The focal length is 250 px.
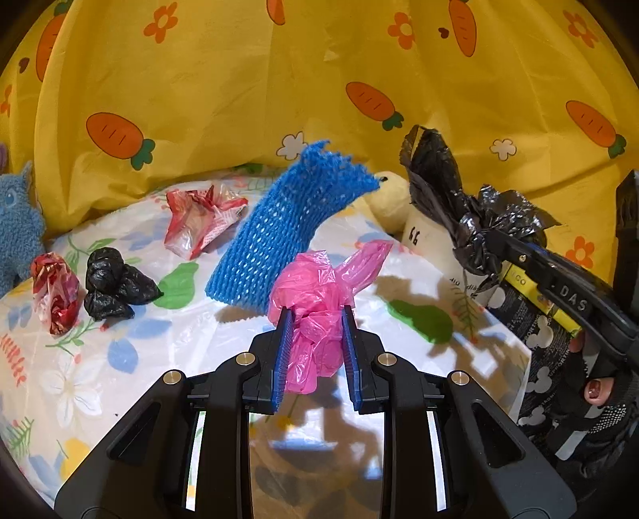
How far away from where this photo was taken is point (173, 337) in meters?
0.196

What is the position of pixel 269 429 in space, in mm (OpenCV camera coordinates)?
(-35, 130, 145)

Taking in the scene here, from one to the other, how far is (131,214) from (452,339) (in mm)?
515

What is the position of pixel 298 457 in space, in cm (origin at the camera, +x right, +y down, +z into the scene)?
(-1.3, 14.5, 12.9)

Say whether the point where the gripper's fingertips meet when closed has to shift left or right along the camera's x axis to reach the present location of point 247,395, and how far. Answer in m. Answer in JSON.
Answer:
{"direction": "left", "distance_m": 0.021}

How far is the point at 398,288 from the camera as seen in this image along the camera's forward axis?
0.291 m

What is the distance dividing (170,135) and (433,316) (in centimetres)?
49.5

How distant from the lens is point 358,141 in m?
0.570

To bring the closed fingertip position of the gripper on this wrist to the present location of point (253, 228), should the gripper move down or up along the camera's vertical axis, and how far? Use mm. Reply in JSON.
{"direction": "up", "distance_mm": 55}

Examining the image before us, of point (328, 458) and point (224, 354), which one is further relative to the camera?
point (224, 354)

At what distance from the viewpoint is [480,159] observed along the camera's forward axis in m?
0.421

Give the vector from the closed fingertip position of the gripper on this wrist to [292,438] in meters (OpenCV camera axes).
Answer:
(-0.018, 0.101, 0.011)

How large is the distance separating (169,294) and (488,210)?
33.0cm

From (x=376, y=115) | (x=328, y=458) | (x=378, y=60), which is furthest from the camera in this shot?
(x=376, y=115)

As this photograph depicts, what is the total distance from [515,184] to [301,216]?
1.698 feet

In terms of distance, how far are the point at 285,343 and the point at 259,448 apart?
0.116m

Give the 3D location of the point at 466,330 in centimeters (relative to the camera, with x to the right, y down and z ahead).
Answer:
(17.9, 9.0, 24.0)

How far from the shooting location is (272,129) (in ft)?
1.279

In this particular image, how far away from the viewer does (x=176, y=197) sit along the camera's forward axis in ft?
0.940

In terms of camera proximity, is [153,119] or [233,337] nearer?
[233,337]

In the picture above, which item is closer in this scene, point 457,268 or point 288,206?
point 288,206

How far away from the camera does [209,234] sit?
30.0 centimetres

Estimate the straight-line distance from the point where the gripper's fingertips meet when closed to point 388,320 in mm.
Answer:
145

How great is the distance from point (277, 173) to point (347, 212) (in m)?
0.189

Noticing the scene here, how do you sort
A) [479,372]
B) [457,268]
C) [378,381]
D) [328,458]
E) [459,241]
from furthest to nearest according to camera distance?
1. [457,268]
2. [479,372]
3. [459,241]
4. [328,458]
5. [378,381]

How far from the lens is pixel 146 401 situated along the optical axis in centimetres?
4.9

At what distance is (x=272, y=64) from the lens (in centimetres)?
29.7
